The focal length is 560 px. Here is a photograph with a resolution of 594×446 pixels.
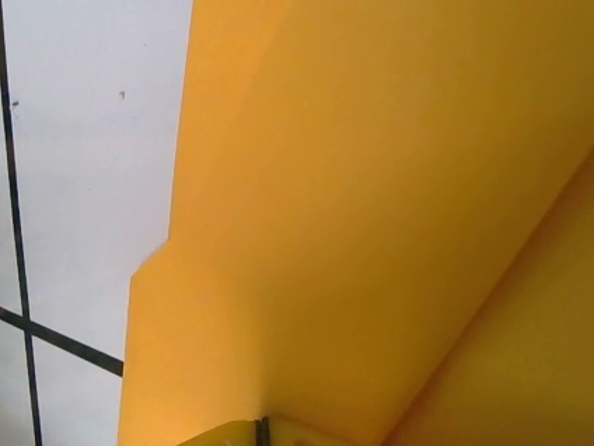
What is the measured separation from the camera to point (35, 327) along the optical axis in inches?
5.34

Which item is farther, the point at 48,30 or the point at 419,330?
the point at 48,30

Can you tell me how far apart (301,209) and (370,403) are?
0.029 m

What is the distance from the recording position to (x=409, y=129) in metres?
0.069

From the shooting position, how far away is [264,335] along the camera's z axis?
0.286 ft

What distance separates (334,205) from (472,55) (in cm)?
2.5

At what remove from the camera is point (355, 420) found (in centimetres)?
8.0

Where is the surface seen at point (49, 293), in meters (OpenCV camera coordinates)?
(-0.060, 0.017, 0.129)

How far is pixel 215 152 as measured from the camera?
0.292 feet

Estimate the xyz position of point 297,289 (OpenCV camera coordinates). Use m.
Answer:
(0.000, 0.010, 0.082)

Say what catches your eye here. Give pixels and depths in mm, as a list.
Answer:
- layered sheet (436, 184): 68 mm

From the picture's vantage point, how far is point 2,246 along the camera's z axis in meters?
0.140

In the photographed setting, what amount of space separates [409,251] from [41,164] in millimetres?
91

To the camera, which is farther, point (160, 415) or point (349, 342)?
point (160, 415)

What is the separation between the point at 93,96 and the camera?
0.108 meters

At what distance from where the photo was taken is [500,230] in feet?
0.213

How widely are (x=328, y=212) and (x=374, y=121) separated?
0.045 ft

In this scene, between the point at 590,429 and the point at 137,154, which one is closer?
the point at 590,429
